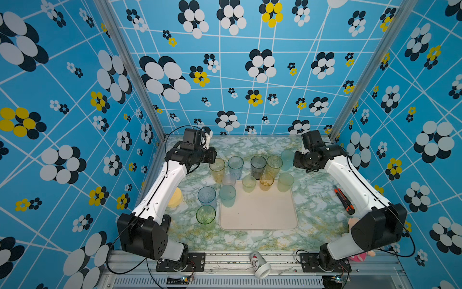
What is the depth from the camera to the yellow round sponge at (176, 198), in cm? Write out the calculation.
Actual size ≈ 10.3 cm
Edge pixels: (171, 207), (180, 188)
Size in the image = √((180 - 171)² + (207 - 188)²) = 21 px
Focal length ≈ 180 px
Distance from the camera = focal length · actual size / size in the image = 180 · 10.3 / 21 = 88.3 cm
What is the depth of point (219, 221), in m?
0.855
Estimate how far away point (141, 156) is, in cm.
101.9
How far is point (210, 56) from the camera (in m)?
0.877
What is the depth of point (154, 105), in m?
1.081
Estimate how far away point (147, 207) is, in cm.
43.5
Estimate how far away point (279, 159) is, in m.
0.941
